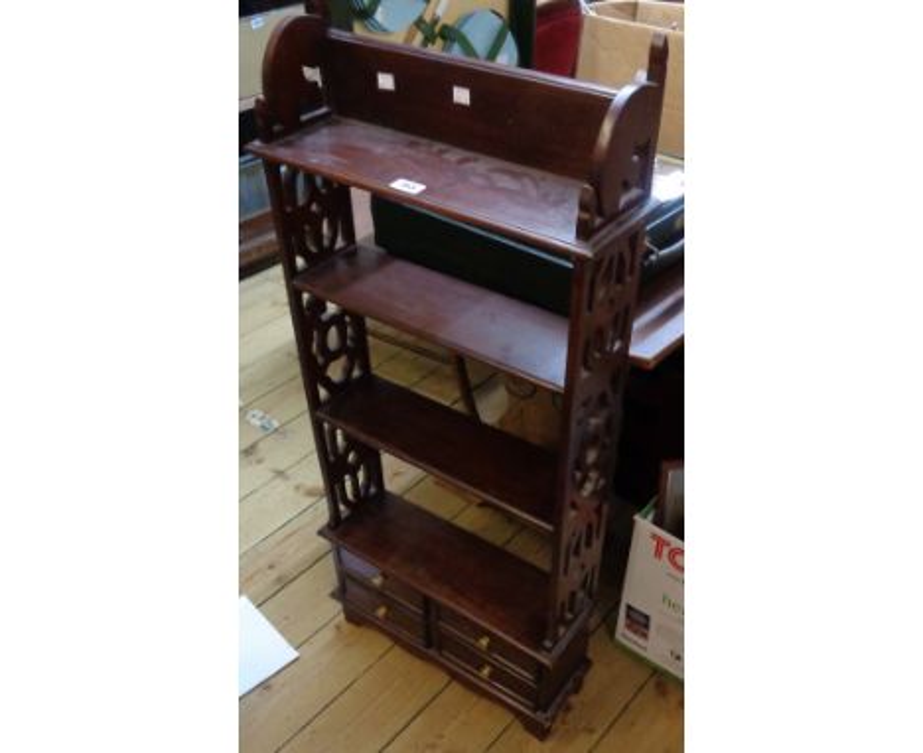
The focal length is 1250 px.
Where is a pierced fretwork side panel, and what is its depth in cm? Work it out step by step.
Pixel: (594, 422)
Opposite edges: (551, 643), (622, 237)
Size in the image = sqrt((622 - 551)^2 + (643 - 237)^2) = 412 px
Real size ≈ 56.3 cm
Depth = focal length * real size / size in the image = 1250 * 56.3 / 412 = 170.8 cm
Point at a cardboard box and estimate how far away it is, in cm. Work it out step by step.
Pixel: (653, 596)
Opposite edges: (651, 503), (657, 665)
Size in the image = sqrt((657 - 651)^2 + (665 - 503)^2) = 162 px
Real size ≈ 26.4 cm
Depth = focal length * real size / size in the image = 1250 * 26.4 / 162 = 203.7 cm
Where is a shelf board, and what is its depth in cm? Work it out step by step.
Pixel: (440, 178)
Opposite edges: (255, 142), (574, 217)
Size in the image = sqrt((574 - 255)^2 + (217 - 142)^2) = 328 px
Real size ≈ 42.2 cm
Depth = focal length * real size / size in the image = 1250 * 42.2 / 328 = 160.8 cm
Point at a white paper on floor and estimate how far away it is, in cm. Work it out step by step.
Pixel: (259, 649)
Opposite edges: (247, 598), (259, 683)
Size in the image = sqrt((259 - 247)^2 + (683 - 598)^2) = 86 px
Real size ≈ 14.9 cm
Depth = focal length * real size / size in the image = 1250 * 14.9 / 86 = 216.6 cm
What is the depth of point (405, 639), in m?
2.132
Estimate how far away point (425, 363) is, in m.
2.861
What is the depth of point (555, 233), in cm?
149.1
